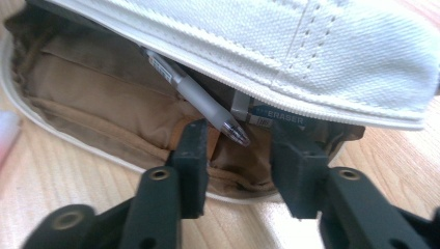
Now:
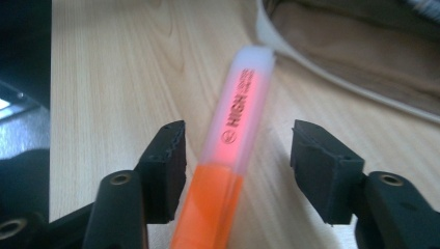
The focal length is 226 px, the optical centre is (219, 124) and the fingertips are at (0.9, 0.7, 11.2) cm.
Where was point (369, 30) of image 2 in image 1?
[115, 85]
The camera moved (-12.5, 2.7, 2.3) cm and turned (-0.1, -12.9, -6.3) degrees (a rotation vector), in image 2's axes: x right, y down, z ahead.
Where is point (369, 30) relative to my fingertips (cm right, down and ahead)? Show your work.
In image 1: (115, 85)
Lens distortion: small
Corrected for the turn = (115, 85) rotated by (0.1, 12.9, 6.3) degrees = (176, 80)
Disparity in x = 176 − 369 = -193 px
Pixels from centre = 176 − 219 = -43 px
Depth = (focal length × move right − pixels from centre × move ahead) ÷ disparity = (226 × (-12.5) − (-43) × 2.3) ÷ (-193) = (-2825 − (-98.9)) ÷ (-193) = -2726.1 ÷ (-193) = 14.1 cm
Right of the camera = (x − centre x) × depth ÷ focal length = (369 − 219) × 14.1 ÷ 226 = 9.4 cm
Down from the camera = (y − centre y) × depth ÷ focal length = (30 − 124) × 14.1 ÷ 226 = -5.9 cm
From the fingertips = (right, down, depth) − fingertips = (9.4, -5.9, 14.1) − (0.9, 0.7, 11.2) = (8.5, -6.6, 2.9) cm
Between the fingers? no
